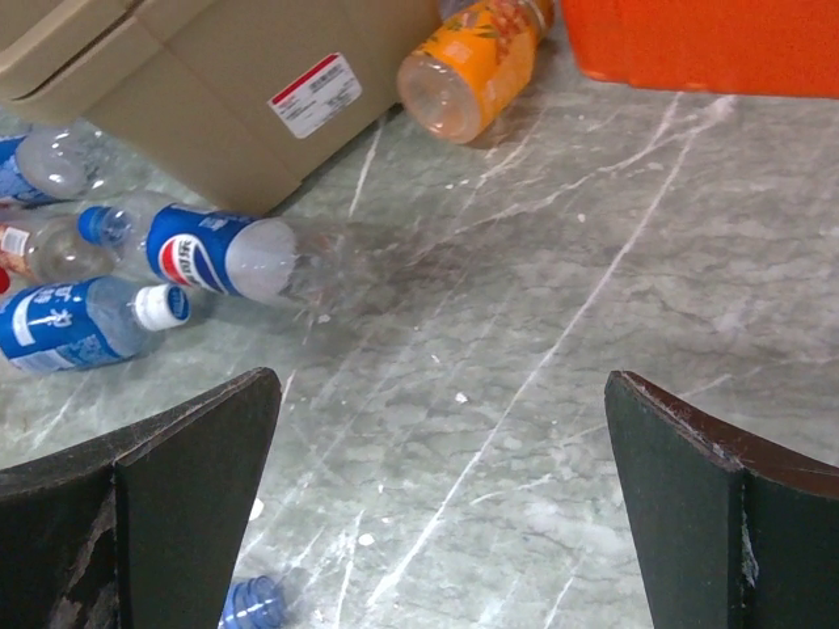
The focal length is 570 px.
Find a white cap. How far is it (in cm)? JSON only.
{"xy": [161, 307], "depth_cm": 38.4}
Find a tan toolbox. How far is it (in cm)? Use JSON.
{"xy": [235, 85], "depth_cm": 32.5}
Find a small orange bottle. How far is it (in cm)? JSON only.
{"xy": [463, 77], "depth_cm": 32.6}
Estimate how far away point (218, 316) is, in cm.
40.6
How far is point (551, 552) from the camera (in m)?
0.287
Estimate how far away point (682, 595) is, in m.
0.100
